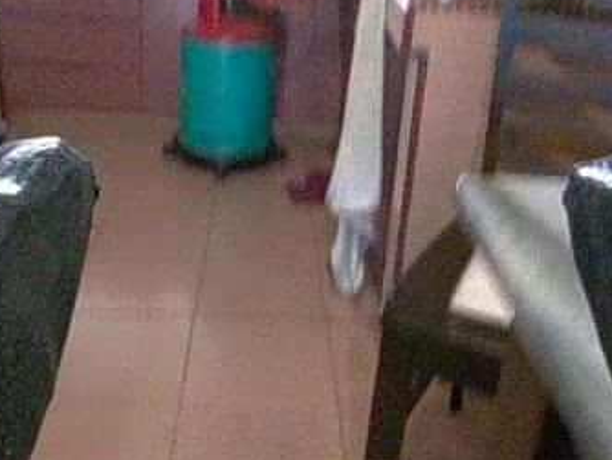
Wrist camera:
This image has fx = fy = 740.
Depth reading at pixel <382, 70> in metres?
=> 1.287 meters.
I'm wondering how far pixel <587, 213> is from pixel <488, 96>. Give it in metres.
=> 1.061 meters.
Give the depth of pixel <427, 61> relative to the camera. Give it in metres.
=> 1.106 meters.
